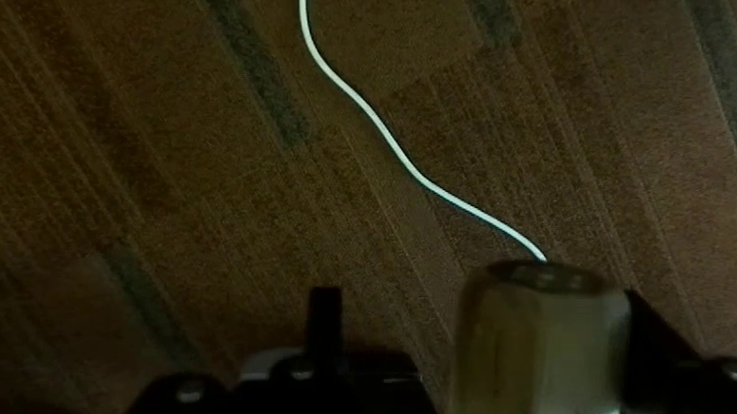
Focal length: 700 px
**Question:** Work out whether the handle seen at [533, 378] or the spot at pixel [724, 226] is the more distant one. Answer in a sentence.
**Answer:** Comparing how far the handle seen at [533, 378] and the spot at pixel [724, 226] are from the camera, the farther is the spot at pixel [724, 226].

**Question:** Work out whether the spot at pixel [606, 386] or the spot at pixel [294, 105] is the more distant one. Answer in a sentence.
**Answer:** Comparing how far the spot at pixel [606, 386] and the spot at pixel [294, 105] are from the camera, the farther is the spot at pixel [294, 105].

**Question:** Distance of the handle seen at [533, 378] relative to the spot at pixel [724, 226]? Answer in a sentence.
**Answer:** Going straight from the spot at pixel [724, 226] to the handle seen at [533, 378] covers 110.3 cm.

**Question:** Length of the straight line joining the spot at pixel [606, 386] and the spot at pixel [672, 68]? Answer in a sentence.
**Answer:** Between the spot at pixel [606, 386] and the spot at pixel [672, 68], the distance is 101.2 cm.

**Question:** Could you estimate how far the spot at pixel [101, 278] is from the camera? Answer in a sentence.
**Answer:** The image puts the spot at pixel [101, 278] at a depth of 95.9 cm.

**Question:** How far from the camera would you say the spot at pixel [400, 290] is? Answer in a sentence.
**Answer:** In camera coordinates, the spot at pixel [400, 290] has a depth of 104.2 cm.

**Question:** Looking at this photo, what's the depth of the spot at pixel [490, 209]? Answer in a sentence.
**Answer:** The z-distance from the camera to the spot at pixel [490, 209] is 104.3 cm.

